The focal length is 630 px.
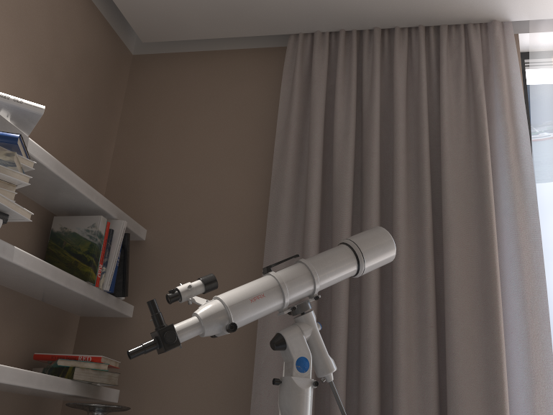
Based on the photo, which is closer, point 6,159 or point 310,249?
point 6,159

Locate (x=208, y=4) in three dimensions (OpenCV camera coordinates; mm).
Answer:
(-290, -876, 2719)

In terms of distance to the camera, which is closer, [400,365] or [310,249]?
[400,365]

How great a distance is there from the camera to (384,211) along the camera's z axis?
8.11 ft

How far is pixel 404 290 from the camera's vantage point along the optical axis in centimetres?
225

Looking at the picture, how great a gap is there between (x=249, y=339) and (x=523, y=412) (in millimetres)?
1026

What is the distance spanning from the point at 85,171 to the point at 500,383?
183 centimetres

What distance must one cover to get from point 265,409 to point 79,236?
36.0 inches

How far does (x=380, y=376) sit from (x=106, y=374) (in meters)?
0.97

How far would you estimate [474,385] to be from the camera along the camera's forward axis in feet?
6.76

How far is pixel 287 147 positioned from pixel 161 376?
3.39 feet

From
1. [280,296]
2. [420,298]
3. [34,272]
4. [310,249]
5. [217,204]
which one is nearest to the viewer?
[280,296]

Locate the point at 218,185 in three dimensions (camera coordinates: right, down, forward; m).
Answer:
(-0.25, -0.10, 2.77)

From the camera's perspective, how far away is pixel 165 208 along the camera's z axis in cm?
279

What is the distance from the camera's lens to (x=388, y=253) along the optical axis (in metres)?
1.88

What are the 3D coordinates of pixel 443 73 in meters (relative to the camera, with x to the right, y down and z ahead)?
(0.70, -0.56, 2.57)

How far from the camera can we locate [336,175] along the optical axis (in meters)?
2.51

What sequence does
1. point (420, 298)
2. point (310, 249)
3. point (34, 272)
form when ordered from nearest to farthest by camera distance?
point (34, 272), point (420, 298), point (310, 249)

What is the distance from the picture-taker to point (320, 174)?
2.53 metres

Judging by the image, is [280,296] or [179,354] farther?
[179,354]

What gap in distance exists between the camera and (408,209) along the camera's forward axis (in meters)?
2.40

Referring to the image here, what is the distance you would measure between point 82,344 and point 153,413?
425 mm

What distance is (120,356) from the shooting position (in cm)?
259
